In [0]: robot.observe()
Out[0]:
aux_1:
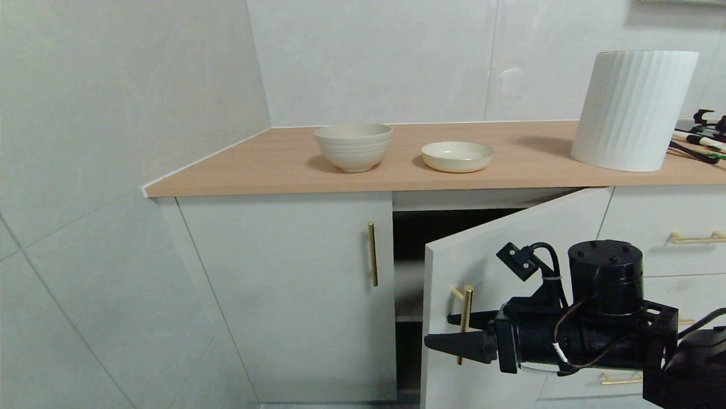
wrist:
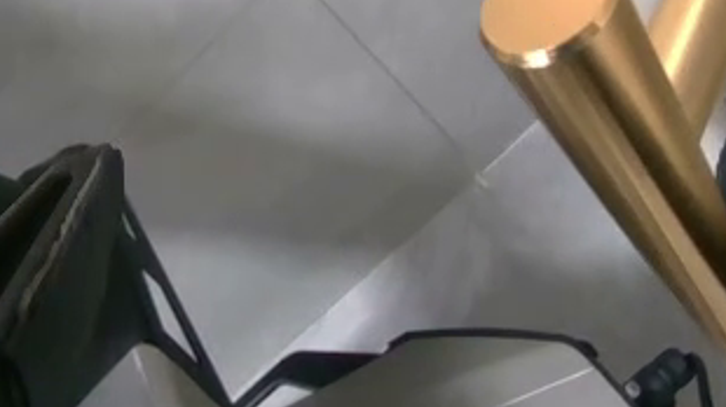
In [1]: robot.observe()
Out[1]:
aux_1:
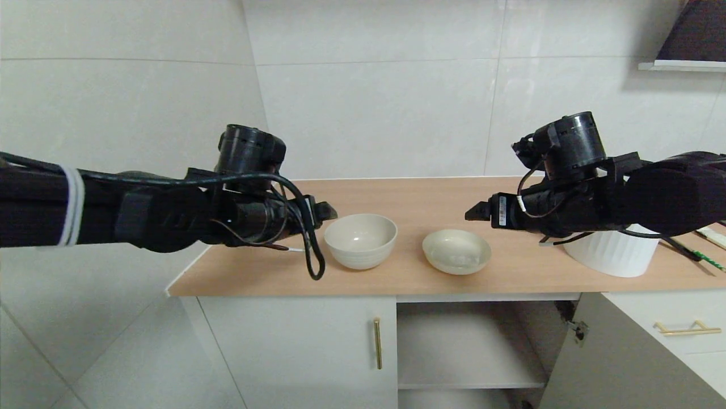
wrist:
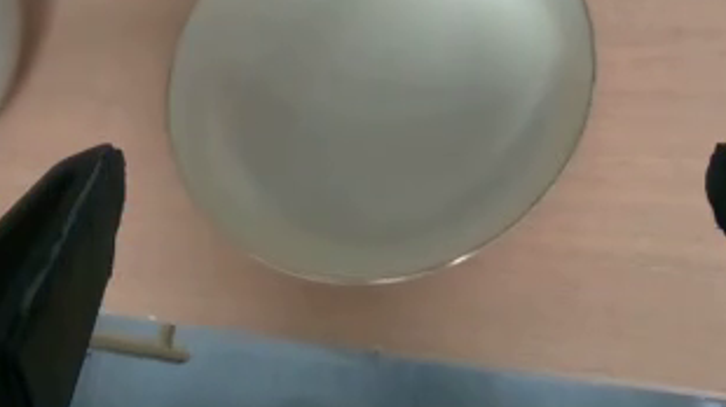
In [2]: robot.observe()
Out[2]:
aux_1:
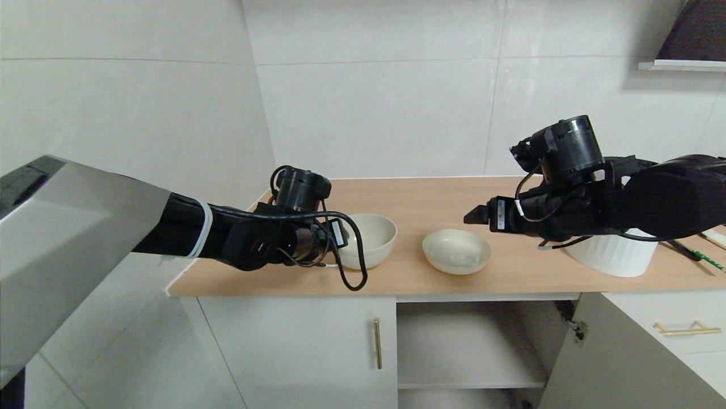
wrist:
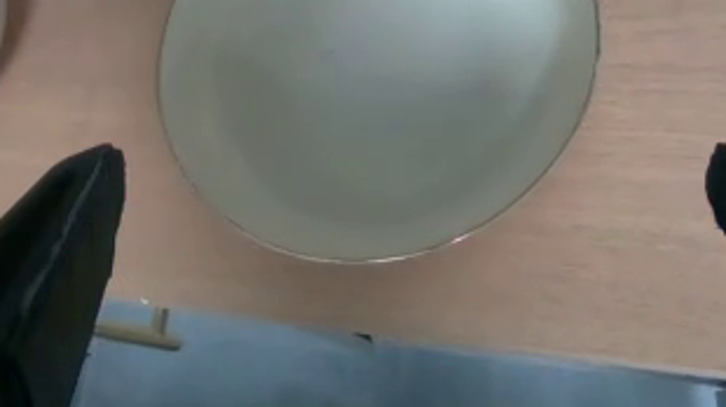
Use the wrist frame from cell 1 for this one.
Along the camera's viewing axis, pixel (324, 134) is 24.9 centimeters out.
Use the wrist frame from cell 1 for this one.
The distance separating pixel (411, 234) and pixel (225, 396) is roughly 88.7 centimeters.
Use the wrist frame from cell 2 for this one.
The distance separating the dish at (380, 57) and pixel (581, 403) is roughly 81.3 centimeters.
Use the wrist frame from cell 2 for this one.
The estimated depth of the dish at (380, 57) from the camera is 24.5 centimeters.
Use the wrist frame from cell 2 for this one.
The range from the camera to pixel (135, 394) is 107.1 centimeters.
